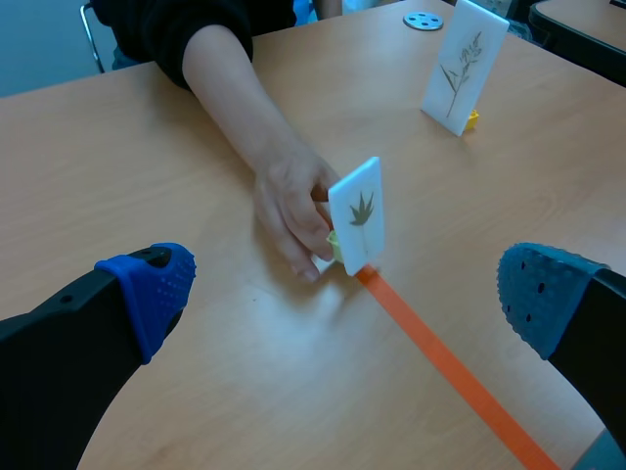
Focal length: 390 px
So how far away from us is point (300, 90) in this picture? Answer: The camera is 55.0 cm from point (300, 90).
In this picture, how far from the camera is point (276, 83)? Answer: It's roughly 55.8 cm from the lens.
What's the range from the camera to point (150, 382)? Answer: Somewhere near 29.2 cm.
